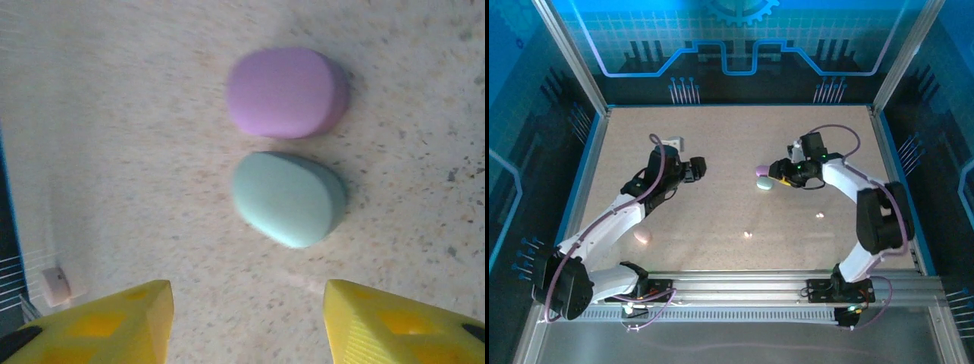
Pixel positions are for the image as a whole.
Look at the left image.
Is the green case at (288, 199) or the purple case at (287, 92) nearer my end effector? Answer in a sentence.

Comparing distances from the fingertips to the green case at (288, 199) and to the purple case at (287, 92), the shorter one belongs to the green case.

